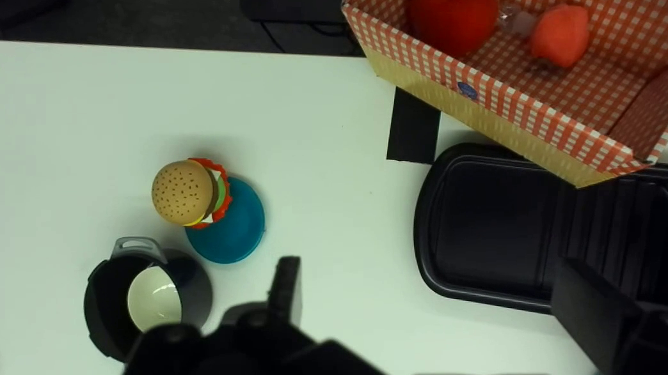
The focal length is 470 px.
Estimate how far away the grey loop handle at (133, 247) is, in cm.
49.9
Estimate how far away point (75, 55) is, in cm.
59.1
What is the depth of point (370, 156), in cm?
51.5
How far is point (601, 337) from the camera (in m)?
0.131
